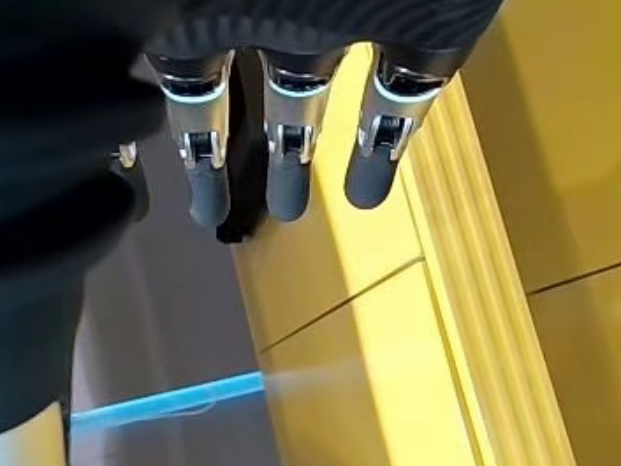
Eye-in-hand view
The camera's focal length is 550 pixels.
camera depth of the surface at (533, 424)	21.9cm.
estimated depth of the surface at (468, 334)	21.8cm.
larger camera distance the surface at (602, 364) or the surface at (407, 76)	The surface at (602, 364).
